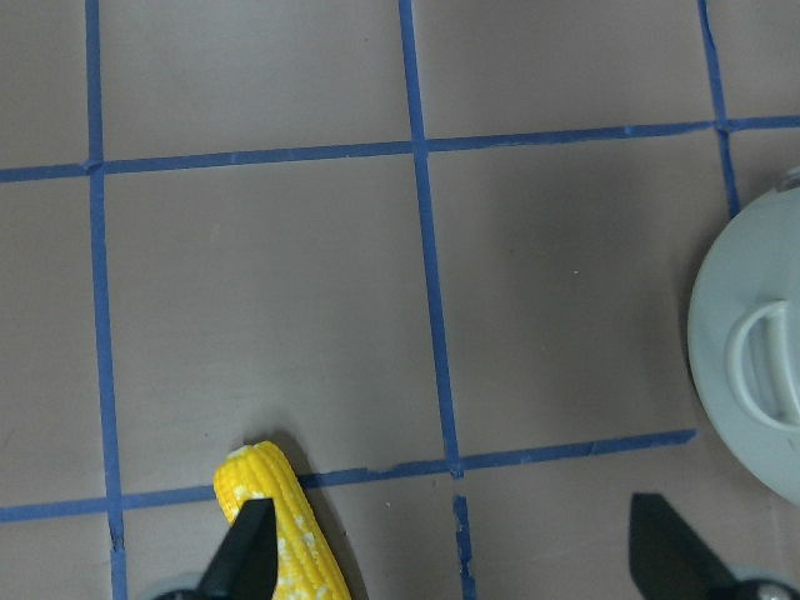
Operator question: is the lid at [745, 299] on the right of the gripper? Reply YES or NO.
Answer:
YES.
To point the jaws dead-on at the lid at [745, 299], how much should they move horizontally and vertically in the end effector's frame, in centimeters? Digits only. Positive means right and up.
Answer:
[19.8, 3.7]
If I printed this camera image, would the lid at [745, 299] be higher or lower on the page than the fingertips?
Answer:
Higher.
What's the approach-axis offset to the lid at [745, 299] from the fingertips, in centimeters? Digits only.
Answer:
20.5
